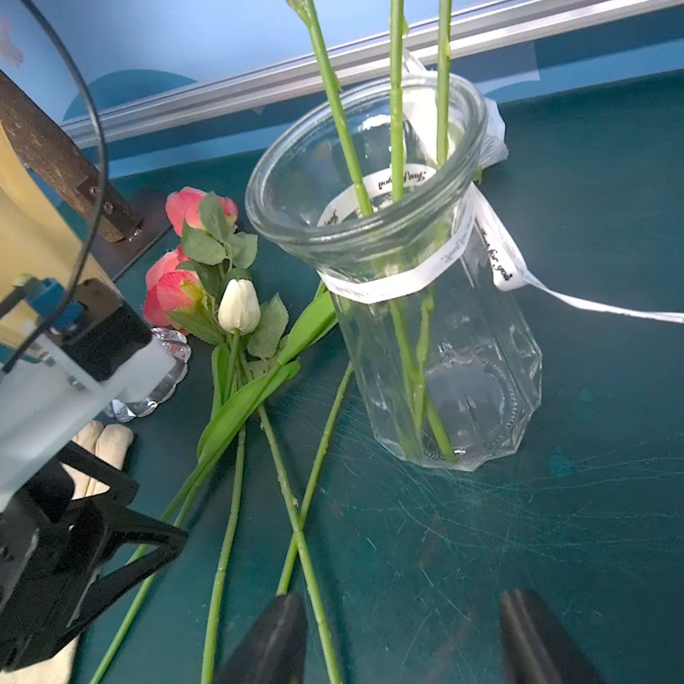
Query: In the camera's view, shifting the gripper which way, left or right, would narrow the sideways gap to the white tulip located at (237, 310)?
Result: left
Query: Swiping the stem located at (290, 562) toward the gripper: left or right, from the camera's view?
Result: right
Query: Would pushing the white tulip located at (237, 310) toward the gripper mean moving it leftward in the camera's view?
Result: no
